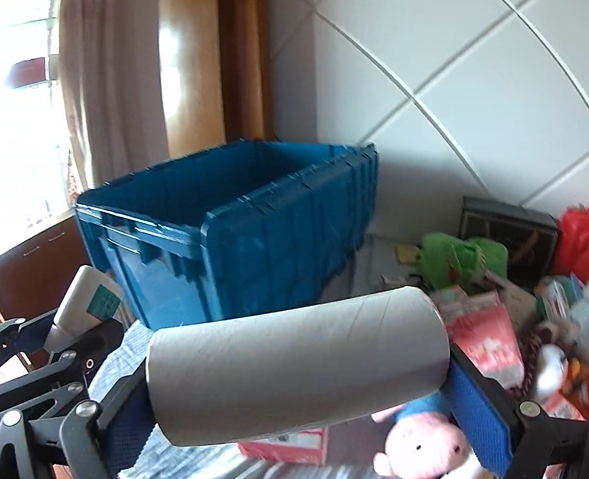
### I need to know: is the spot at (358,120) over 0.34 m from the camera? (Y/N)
Y

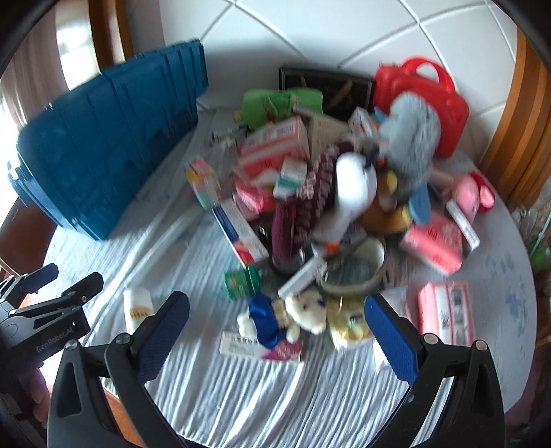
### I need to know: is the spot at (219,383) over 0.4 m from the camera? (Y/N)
N

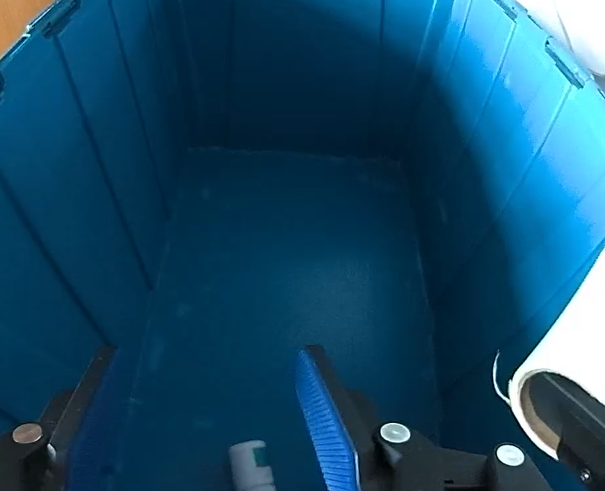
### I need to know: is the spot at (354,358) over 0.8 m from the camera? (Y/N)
N

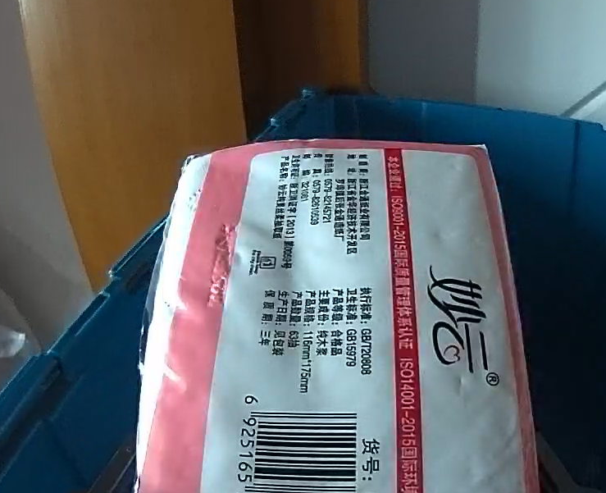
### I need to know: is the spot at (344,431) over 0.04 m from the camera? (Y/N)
Y

